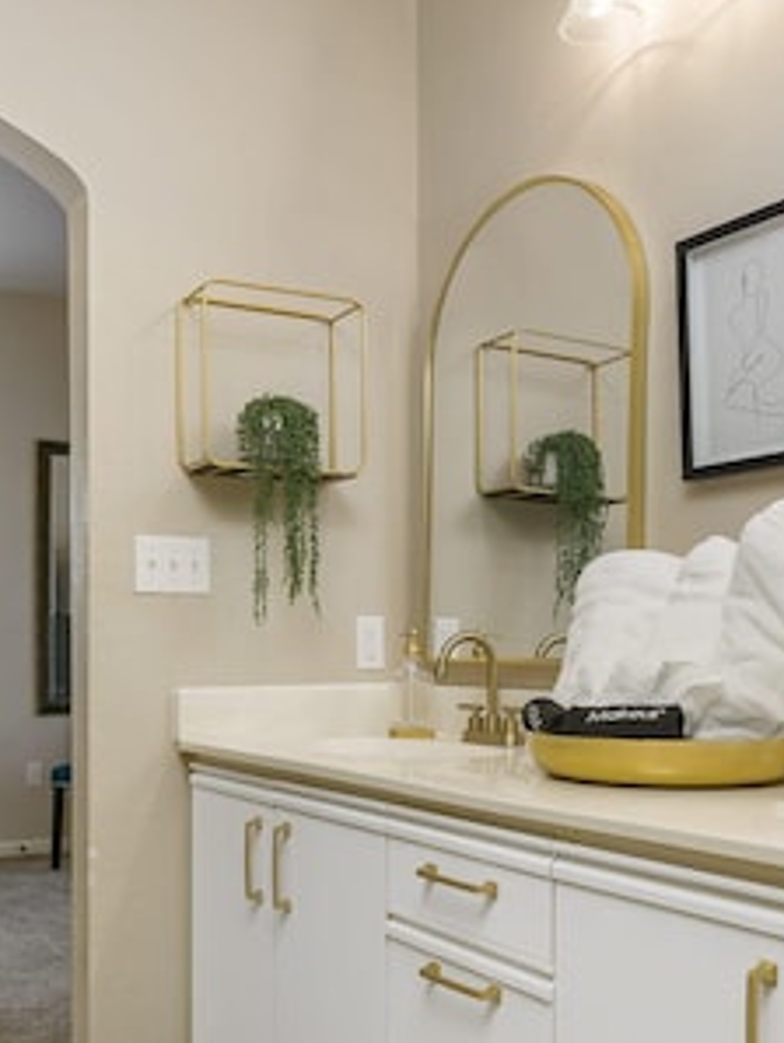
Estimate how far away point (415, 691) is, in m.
2.60
